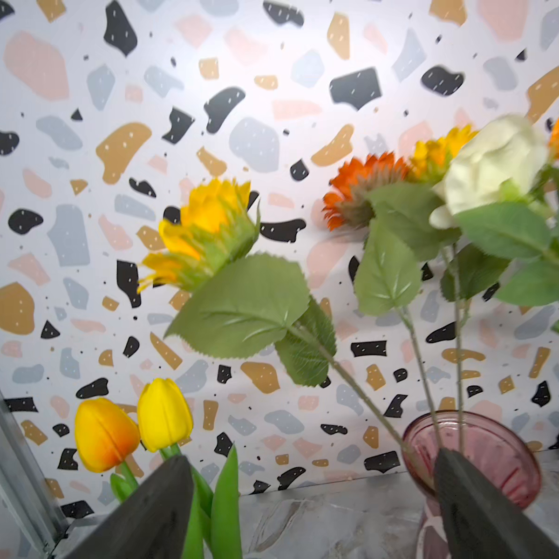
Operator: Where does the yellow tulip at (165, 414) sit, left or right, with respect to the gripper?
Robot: left
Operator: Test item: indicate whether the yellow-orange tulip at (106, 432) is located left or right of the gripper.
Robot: left
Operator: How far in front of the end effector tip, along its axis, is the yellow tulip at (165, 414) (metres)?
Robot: 0.086 metres
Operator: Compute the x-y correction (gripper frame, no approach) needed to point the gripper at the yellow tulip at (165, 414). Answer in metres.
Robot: left by 0.096 metres, down by 0.070 metres
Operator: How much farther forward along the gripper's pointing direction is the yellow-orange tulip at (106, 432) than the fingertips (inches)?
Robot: 2.9 inches
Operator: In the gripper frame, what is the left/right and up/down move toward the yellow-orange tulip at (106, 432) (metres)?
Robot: left by 0.128 metres, down by 0.072 metres
